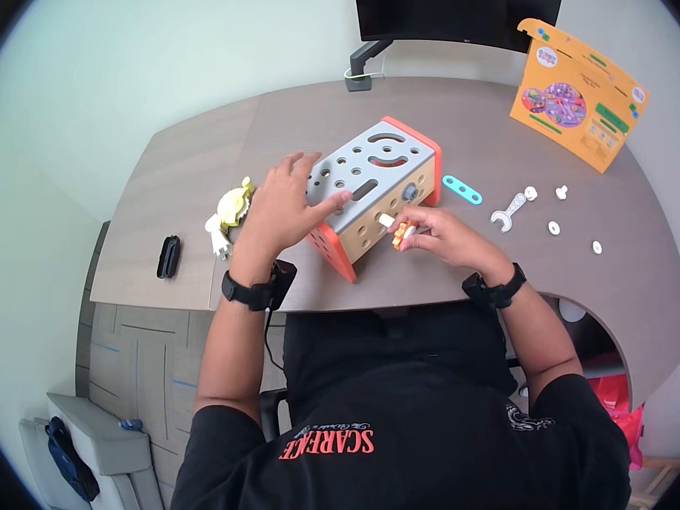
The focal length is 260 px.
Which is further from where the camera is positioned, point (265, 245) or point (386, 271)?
point (386, 271)

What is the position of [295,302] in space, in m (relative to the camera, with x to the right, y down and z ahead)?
(-0.083, 0.089, 0.477)

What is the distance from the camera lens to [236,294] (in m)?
0.296

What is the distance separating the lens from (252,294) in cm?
30.1

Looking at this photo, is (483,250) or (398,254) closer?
(483,250)

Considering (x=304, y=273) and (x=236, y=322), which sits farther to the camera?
(x=304, y=273)

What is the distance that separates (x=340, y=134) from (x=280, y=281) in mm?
562

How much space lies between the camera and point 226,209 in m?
0.552

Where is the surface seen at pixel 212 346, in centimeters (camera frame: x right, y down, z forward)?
(-16.6, 11.9, 29.7)

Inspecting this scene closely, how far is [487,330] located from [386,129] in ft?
1.476

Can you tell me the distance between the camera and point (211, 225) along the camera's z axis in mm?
539

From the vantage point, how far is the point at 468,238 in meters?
0.310

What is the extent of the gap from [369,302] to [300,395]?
21.9cm

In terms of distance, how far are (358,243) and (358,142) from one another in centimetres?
17.4

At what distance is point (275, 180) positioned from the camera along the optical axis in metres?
0.334

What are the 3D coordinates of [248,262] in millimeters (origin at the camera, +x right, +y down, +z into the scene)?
(-109, 10, 300)

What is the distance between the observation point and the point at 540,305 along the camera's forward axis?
283mm

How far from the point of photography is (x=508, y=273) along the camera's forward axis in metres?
0.298

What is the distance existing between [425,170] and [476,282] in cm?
20.6

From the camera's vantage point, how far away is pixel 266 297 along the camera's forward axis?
320 mm

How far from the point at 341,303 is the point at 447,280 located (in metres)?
0.204
